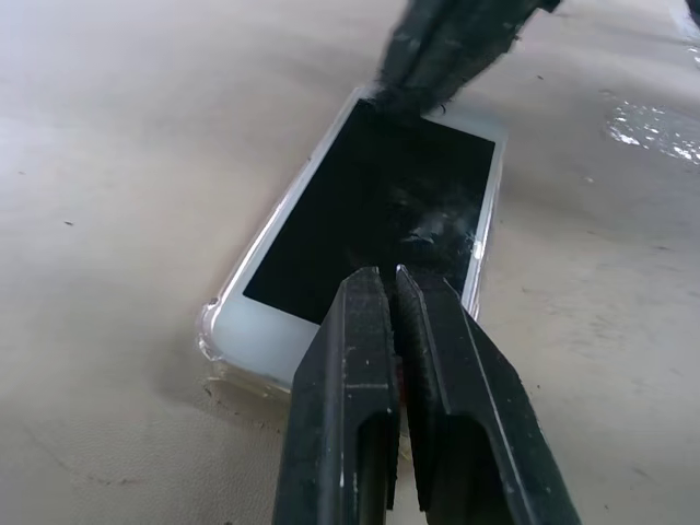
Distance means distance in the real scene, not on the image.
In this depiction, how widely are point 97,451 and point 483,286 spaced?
95 mm

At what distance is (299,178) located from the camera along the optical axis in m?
0.13

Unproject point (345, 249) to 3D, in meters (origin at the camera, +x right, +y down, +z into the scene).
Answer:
(-0.001, -0.004, 0.113)

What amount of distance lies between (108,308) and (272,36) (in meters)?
0.14

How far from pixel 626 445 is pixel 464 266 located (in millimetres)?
55

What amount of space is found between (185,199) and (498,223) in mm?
91

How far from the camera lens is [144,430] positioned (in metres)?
0.08

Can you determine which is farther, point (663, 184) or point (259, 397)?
point (663, 184)

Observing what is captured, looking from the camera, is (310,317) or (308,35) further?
(308,35)

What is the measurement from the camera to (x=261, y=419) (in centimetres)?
8.6

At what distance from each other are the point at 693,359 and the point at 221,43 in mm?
190

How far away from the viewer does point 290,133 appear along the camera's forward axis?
0.458ft

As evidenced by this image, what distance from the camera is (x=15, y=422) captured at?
0.252 ft

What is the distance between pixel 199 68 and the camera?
15.6 centimetres

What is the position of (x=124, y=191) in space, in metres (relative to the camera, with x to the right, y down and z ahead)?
(-0.061, -0.019, 0.115)

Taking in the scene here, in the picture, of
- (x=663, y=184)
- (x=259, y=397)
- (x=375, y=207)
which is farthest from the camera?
(x=663, y=184)

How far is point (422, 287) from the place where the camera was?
0.281 ft

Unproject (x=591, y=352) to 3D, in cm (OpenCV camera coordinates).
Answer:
(6.1, 2.3, 10.8)

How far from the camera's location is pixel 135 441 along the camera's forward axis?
0.08 meters

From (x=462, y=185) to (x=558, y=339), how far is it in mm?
54

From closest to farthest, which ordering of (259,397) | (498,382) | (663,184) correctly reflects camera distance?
1. (498,382)
2. (259,397)
3. (663,184)

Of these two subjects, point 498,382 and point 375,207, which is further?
point 375,207

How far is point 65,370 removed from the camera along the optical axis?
8.4 cm
